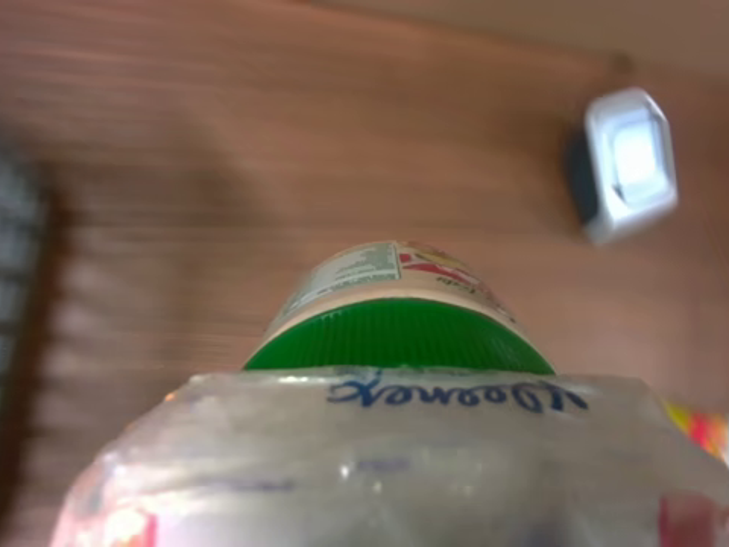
A string stretched from the spot at <608, 245> to the spot at <723, 55> would measure 0.274 meters.
The distance between the lens and the spot at <134, 380> is 0.430 meters.
The camera is separated from the spot at <281, 195> by 0.480 meters.
